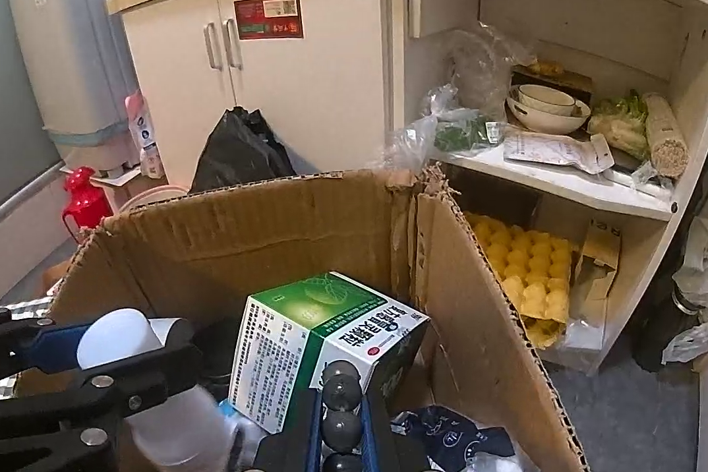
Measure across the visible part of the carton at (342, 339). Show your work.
True size ≈ 12.0 cm
Edge pixels: (231, 373), (424, 315)
Size in pixels = sqrt((424 - 231)^2 + (373 - 315)^2) = 202 px
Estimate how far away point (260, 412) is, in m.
0.23
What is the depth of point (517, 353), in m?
0.15
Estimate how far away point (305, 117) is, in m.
0.67
